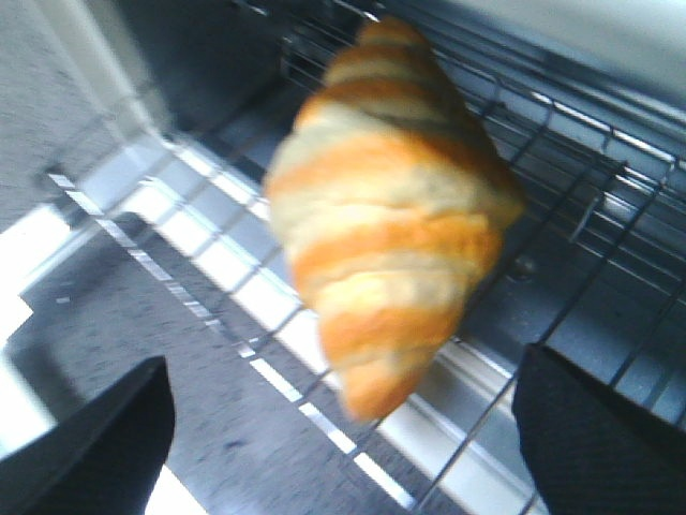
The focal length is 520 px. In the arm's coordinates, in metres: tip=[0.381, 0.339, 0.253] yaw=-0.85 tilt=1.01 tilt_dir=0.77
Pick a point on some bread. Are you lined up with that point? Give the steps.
Bread: pixel (391, 192)
Going straight down, the gripper lands at: (379, 509)
Error right in the picture ≈ 0.014 m
Error up in the picture ≈ 0.063 m
Picture right, in the arm's axes = (cos(yaw), sin(yaw)) = (cos(-0.85), sin(-0.85)) = (0.660, -0.751)
Picture up, in the arm's axes = (-sin(yaw), cos(yaw)) = (0.751, 0.660)
Move = error right × picture right + error up × picture up = 0.014 × (0.660, -0.751) + 0.063 × (0.751, 0.660) = (0.057, 0.031) m
Target = tip + move = (0.381, 0.339) + (0.057, 0.031) = (0.438, 0.370) m
Distance to move = √(0.057² + 0.031²) = 0.065 m
Lined up (within 0.02 m)? 0.065 ≥ 0.02, so no
